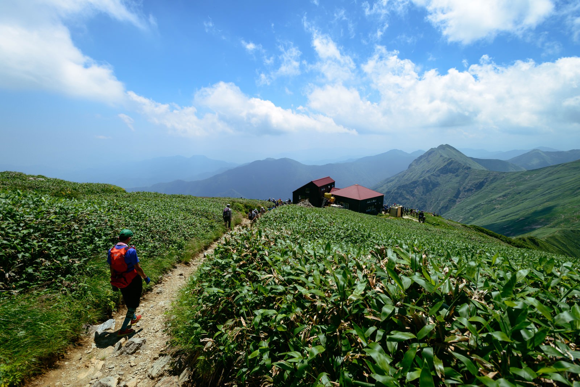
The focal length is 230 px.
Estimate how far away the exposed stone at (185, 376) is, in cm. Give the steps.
Edges: (191, 370), (179, 383)
Physical span ≈ 35.6 cm
Span in pixels = √((191 - 179)² + (383 - 370)²) = 18 px
Distance from the camera = focal length × physical span / span in pixels = 230 × 35.6 / 18 = 454.9 cm
